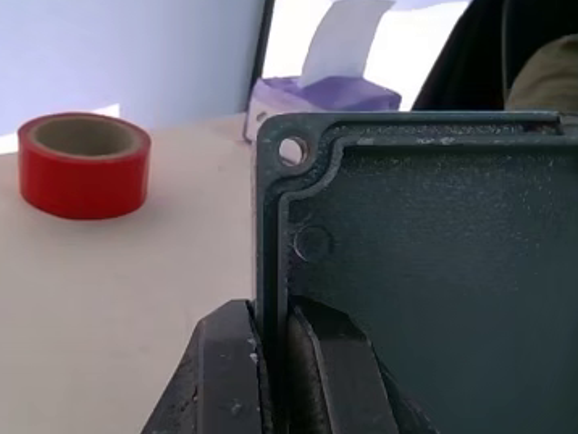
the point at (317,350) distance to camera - 7.5 cm
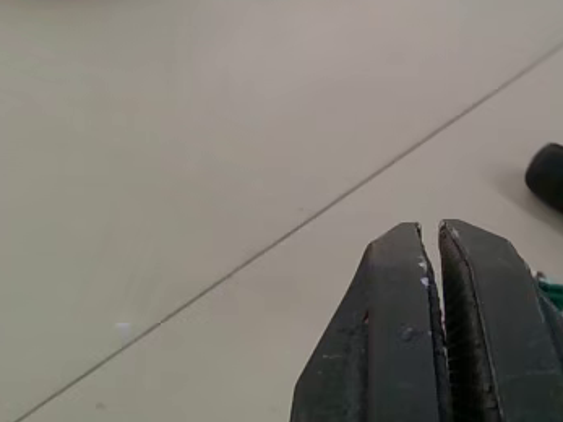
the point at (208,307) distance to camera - 27.1 cm
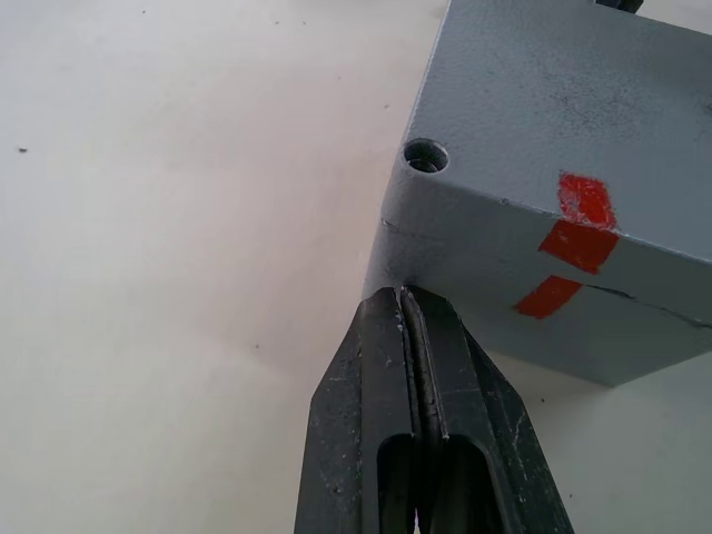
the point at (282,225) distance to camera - 12.8 cm
